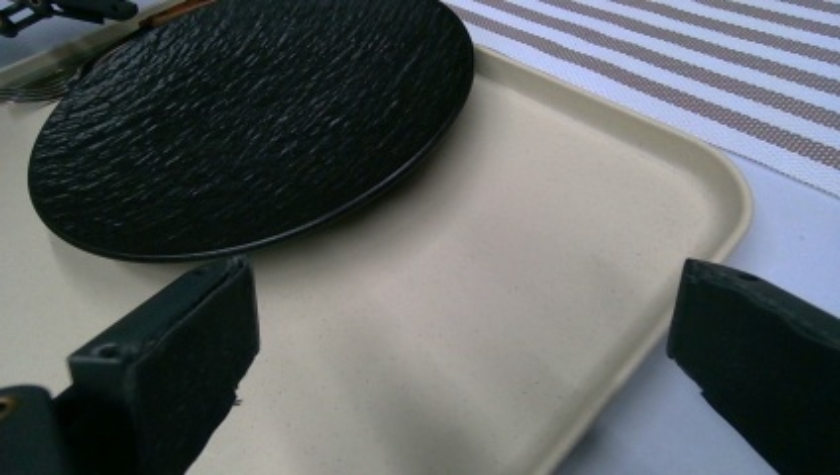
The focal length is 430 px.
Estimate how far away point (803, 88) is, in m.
0.191
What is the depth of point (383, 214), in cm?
17.6
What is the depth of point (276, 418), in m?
0.134
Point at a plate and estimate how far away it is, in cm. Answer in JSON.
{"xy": [246, 119], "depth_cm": 20.9}
